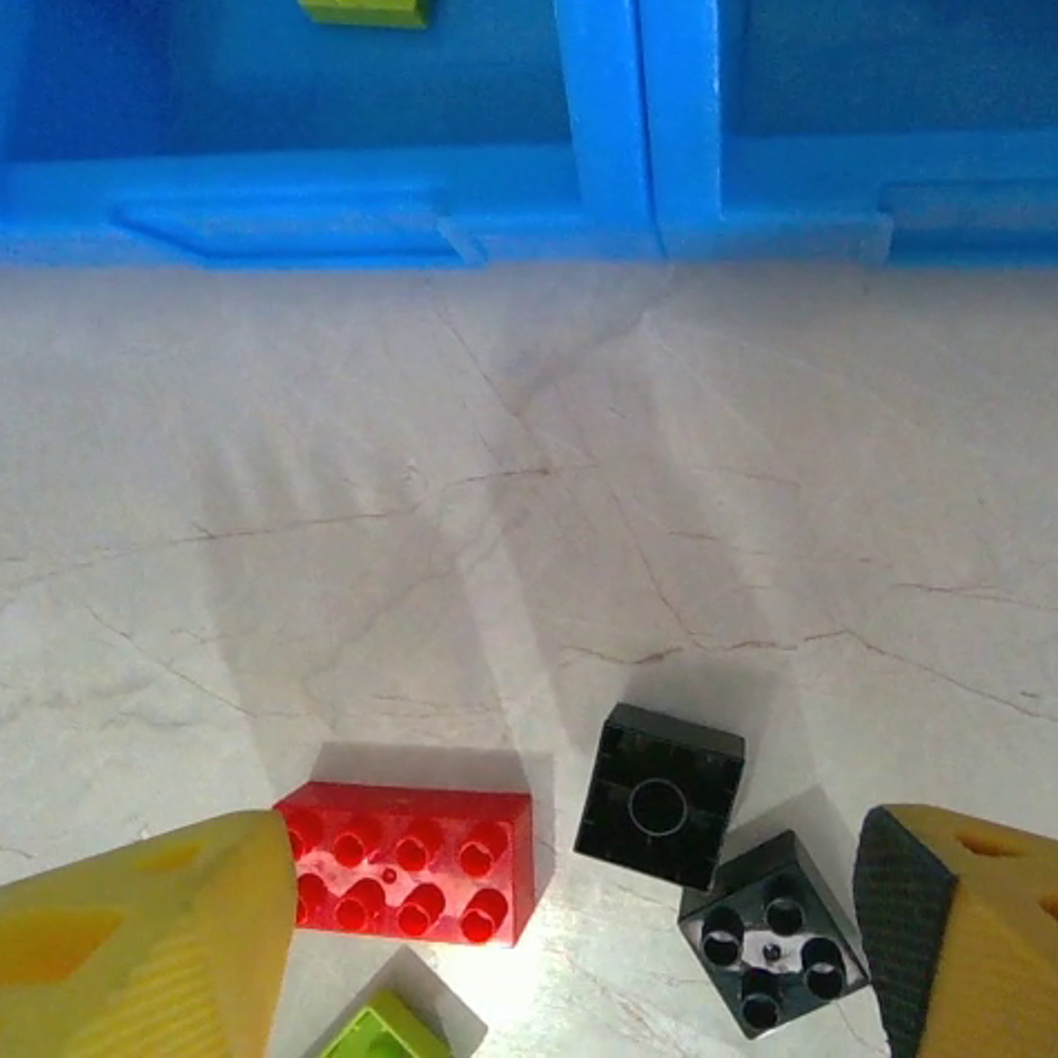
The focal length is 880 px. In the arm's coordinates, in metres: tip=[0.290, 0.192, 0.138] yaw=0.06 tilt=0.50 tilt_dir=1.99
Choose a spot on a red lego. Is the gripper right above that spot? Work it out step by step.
Red lego: pixel (397, 863)
Spot straight below the gripper: (671, 671)
Error right in the image ≈ -0.064 m
Error up in the image ≈ -0.043 m
Image right, in the arm's axes = (cos(yaw), sin(yaw)) = (cos(0.06), sin(0.06)) = (0.998, 0.060)
Image up, in the arm's axes = (-sin(yaw), cos(yaw)) = (-0.060, 0.998)
Move = error right · image right + error up · image up = -0.064 · (0.998, 0.060) + (-0.043) · (-0.060, 0.998) = (-0.061, -0.047) m
Goal = tip + move = (0.290, 0.192) + (-0.061, -0.047) = (0.229, 0.145) m
Length of the move = √((-0.061)² + (-0.047)²) = 0.077 m
Lined up (within 0.02 m)? 0.077 ≥ 0.02, so no
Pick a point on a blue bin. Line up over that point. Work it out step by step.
Blue bin: pixel (945, 139)
Spot straight below the gripper: (671, 671)
Error right in the image ≈ 0.053 m
Error up in the image ≈ 0.100 m
Image right, in the arm's axes = (cos(yaw), sin(yaw)) = (cos(0.06), sin(0.06)) = (0.998, 0.060)
Image up, in the arm's axes = (-sin(yaw), cos(yaw)) = (-0.060, 0.998)
Move = error right · image right + error up · image up = 0.053 · (0.998, 0.060) + 0.100 · (-0.060, 0.998) = (0.047, 0.103) m
Goal = tip + move = (0.290, 0.192) + (0.047, 0.103) = (0.337, 0.295) m
Length of the move = √(0.047² + 0.103²) = 0.113 m
Lined up before the move (within 0.02 m)? 0.113 ≥ 0.02, so no
